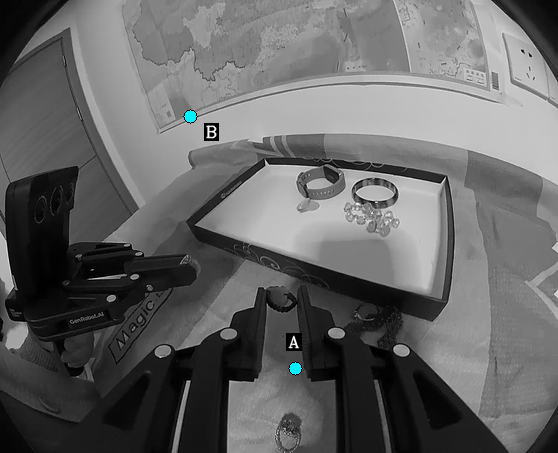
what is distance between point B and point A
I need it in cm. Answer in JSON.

{"value_cm": 64.0}

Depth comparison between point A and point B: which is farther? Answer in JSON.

{"value": "point B"}

